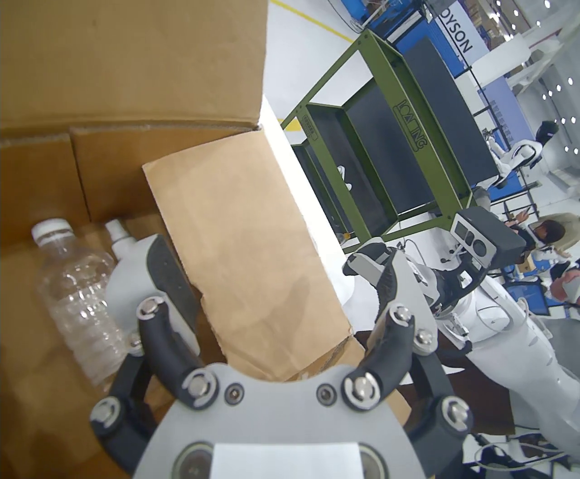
> How far is pixel (466, 220) from where the picture was taken?
approx. 22.1 cm
> what is distance between pixel (109, 179) and pixel (349, 312)
approx. 143.7 cm
> If I'm looking through this camera, how far away is pixel (109, 179)?
approx. 19.2 cm
> Which is the far one, pixel (349, 312) or pixel (164, 120)?
pixel (349, 312)
> Report the depth value at pixel (465, 160).
approx. 98.4 cm
> Camera distance of pixel (211, 230)?
approx. 19.7 cm
> Checking: how far is pixel (391, 201) from my camera right now?
approx. 113.1 cm
